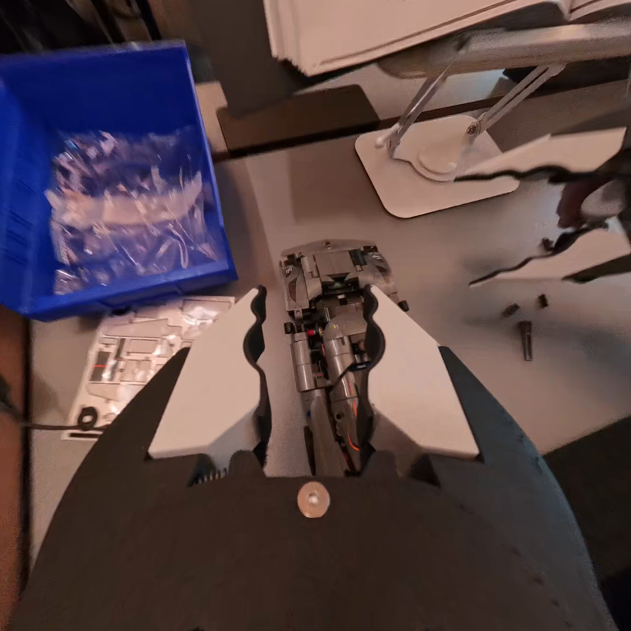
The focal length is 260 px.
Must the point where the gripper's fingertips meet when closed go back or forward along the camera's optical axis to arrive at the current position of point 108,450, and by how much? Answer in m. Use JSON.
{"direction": "back", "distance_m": 0.091}

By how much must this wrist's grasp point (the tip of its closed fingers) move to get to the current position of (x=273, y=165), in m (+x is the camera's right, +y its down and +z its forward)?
(-0.063, -0.211, 0.247)

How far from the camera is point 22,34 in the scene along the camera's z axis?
1119 millimetres

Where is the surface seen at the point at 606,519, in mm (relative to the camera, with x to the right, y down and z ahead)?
(276, 194, 251)

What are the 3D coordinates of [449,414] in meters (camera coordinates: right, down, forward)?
(0.035, 0.026, 0.069)

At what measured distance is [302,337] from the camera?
25.2 centimetres

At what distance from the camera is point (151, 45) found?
316mm

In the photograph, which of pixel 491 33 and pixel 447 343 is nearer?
pixel 491 33

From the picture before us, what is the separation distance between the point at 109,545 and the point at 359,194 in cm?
41.8

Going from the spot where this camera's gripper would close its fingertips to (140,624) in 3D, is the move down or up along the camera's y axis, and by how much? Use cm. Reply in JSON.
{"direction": "down", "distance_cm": 5.8}

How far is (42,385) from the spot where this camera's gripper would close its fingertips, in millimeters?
327

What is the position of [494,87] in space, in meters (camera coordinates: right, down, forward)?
(0.326, -0.416, 0.483)

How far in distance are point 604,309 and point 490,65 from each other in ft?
1.075

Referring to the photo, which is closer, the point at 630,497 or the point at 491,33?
the point at 491,33

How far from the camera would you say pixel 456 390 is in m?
0.075

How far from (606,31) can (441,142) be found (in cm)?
19.4

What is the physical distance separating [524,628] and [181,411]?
74mm

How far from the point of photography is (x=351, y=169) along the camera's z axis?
0.404 meters

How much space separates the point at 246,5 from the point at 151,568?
322 mm

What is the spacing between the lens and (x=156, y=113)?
1.212ft

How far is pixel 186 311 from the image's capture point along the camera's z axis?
0.314m

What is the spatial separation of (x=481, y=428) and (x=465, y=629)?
3.9cm

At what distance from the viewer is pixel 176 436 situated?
0.209 ft

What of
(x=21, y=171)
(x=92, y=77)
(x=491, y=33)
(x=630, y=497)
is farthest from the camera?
(x=92, y=77)

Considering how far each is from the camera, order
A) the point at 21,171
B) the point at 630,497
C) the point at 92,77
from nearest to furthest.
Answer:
the point at 630,497
the point at 21,171
the point at 92,77

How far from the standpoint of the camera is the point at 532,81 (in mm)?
325
